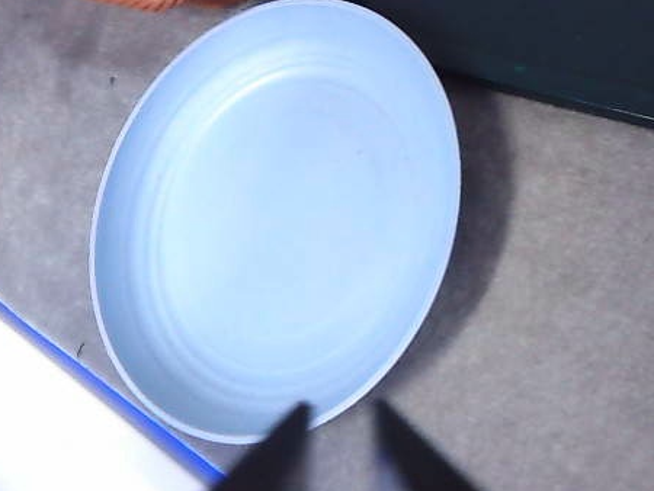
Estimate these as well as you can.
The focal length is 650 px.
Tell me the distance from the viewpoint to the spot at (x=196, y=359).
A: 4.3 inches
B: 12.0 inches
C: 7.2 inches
B
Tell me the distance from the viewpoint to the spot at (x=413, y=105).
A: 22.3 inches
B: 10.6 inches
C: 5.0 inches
B
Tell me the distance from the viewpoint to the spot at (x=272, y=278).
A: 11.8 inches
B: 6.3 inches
A
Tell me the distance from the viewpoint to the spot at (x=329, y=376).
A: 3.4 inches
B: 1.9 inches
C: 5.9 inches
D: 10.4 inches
D
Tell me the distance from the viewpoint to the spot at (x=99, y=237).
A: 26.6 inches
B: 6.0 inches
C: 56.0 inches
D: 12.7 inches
D
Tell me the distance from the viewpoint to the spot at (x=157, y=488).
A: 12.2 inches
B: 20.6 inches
A
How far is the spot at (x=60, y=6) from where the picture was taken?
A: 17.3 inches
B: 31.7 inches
A
